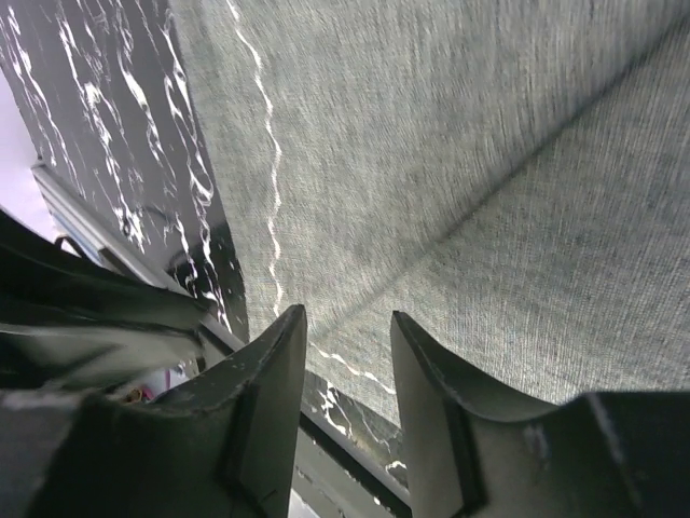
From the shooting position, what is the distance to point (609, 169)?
0.358ft

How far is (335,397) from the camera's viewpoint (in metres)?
0.27

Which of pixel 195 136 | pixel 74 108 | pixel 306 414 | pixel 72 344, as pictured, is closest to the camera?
pixel 72 344

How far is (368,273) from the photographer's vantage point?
19.0cm

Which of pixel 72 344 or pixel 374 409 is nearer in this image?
pixel 72 344

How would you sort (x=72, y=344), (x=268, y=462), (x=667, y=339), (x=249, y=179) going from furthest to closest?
(x=249, y=179) → (x=72, y=344) → (x=667, y=339) → (x=268, y=462)

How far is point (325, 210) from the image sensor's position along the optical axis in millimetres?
192

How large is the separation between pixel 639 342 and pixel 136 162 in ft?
1.10

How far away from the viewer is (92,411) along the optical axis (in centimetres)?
3.4

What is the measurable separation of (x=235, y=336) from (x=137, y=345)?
0.15 meters

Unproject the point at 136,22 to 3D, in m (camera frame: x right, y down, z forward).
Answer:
(-0.119, -0.135, 0.233)

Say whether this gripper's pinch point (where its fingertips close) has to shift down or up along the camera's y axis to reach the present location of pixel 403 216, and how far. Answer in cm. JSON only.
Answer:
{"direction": "up", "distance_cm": 3.7}

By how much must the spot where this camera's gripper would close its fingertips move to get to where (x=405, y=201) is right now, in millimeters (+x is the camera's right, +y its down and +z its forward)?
(23, -42, 6)

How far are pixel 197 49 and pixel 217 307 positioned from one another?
20.1 centimetres

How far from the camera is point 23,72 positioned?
1.367ft

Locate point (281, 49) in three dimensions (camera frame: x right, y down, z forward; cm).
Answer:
(-2.6, -8.4, 16.4)

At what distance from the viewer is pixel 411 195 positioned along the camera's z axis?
15.2 cm

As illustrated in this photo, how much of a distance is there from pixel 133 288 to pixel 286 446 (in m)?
0.15

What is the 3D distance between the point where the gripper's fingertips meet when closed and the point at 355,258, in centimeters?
4.8

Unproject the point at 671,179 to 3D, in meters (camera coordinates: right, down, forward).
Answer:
(0.078, -0.020, 0.101)

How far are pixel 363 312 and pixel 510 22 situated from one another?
13.4 cm

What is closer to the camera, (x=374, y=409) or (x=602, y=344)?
(x=602, y=344)

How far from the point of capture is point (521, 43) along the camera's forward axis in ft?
0.36

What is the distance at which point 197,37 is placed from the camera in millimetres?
196

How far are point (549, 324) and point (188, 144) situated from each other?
22.1 centimetres

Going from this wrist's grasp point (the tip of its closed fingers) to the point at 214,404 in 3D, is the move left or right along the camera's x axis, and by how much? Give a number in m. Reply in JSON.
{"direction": "left", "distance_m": 0.020}

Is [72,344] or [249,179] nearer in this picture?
[72,344]
